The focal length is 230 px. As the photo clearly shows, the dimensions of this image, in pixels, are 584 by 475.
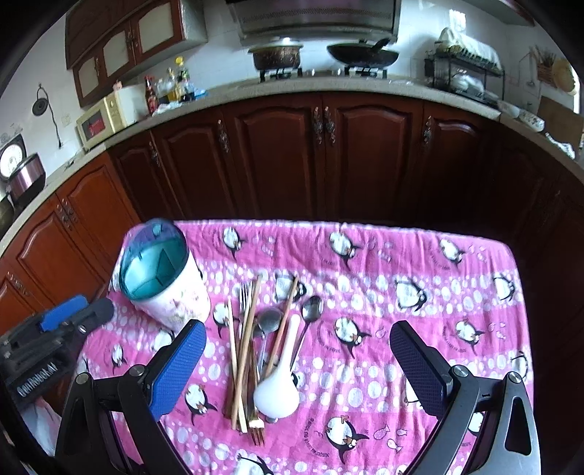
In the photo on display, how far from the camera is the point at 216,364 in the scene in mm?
280

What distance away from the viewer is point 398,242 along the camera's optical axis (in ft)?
1.102

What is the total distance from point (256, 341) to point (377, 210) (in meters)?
0.907

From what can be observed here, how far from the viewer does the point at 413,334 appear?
0.088m

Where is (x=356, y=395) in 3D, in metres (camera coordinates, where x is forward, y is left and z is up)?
(0.233, -0.076, -0.166)

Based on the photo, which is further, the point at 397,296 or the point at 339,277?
the point at 339,277

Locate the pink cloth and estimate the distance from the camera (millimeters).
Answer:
[401, 263], 330 millimeters

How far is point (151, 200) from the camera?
1.112m

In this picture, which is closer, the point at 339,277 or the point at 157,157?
the point at 339,277

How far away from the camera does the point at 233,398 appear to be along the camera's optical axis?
242 millimetres

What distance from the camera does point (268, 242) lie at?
380 millimetres

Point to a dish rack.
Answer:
(463,69)

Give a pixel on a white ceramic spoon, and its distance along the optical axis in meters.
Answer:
(279, 387), 0.242 meters

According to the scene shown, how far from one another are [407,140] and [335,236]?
27.45 inches

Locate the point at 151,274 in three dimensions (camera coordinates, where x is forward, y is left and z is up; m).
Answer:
(0.305, 0.226, -0.024)

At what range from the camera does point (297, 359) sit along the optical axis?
10.95 inches

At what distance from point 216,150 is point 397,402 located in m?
1.047

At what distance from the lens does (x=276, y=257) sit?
14.77 inches

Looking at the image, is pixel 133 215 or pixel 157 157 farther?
pixel 133 215

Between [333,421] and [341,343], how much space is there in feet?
0.353
